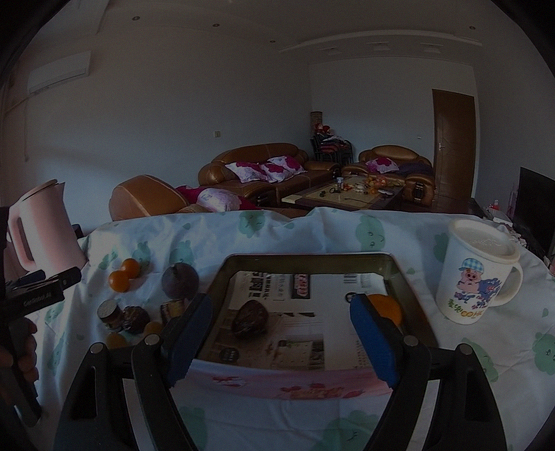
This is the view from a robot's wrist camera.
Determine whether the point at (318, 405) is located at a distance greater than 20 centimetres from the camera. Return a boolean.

False

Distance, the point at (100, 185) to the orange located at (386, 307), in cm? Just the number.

250.4

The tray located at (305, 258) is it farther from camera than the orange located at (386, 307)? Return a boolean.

True

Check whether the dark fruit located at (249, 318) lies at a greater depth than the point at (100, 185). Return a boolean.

False

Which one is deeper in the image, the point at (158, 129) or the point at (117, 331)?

point at (158, 129)

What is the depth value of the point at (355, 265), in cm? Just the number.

24.4

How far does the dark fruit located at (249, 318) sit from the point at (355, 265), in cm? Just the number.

13.9

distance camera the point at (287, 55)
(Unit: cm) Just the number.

305.5

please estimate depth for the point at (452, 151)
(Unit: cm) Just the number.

272.0

